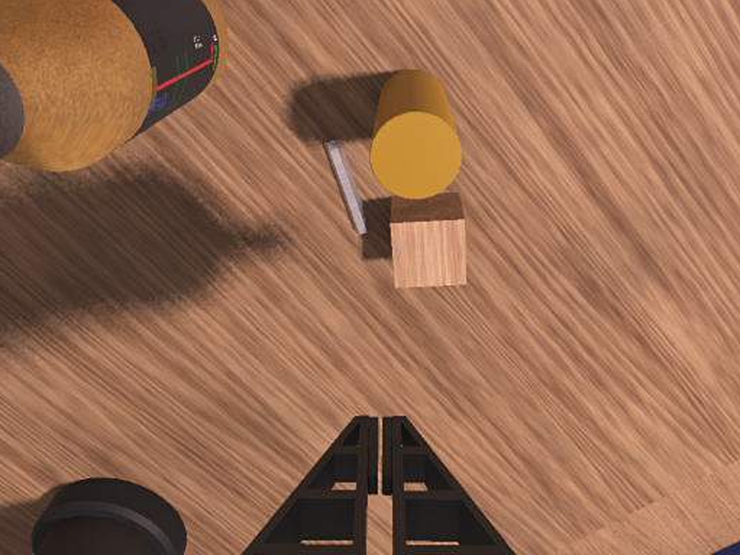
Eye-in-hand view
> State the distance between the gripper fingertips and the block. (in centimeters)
11.3 cm
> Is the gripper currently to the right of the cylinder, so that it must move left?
no
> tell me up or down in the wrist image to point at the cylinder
up
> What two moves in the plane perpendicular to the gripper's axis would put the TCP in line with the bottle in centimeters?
8.3 cm left / 8.4 cm up
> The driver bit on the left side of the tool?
yes
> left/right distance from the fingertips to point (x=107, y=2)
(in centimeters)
7.8 cm left
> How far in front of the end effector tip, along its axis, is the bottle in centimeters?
2.7 cm
